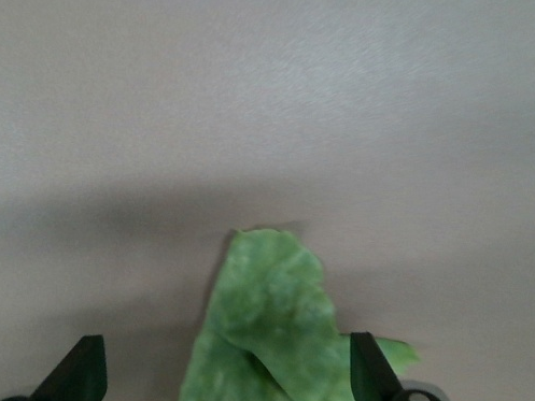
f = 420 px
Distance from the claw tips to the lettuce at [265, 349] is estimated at 4.0 centimeters.
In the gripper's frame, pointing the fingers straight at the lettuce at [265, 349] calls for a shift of 1.5 centimeters to the right and 2.0 centimeters down.
